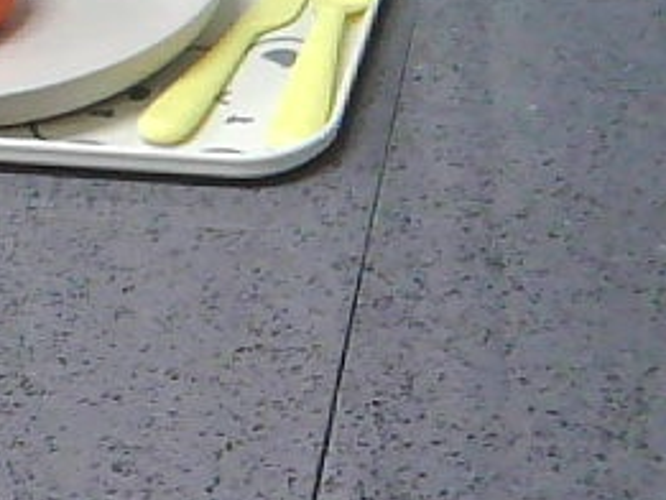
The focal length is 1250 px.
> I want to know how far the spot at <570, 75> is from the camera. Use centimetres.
51.7 centimeters.
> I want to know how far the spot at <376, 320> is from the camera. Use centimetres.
40.0 centimeters.
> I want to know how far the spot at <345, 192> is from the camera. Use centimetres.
45.7 centimeters.
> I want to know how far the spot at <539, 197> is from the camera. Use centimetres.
45.1 centimeters.
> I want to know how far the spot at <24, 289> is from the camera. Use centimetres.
41.8 centimeters.
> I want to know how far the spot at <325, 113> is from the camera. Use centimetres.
47.9 centimeters.
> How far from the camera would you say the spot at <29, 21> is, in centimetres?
56.5 centimeters.
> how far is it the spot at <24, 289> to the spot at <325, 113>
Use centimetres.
13.5 centimeters.
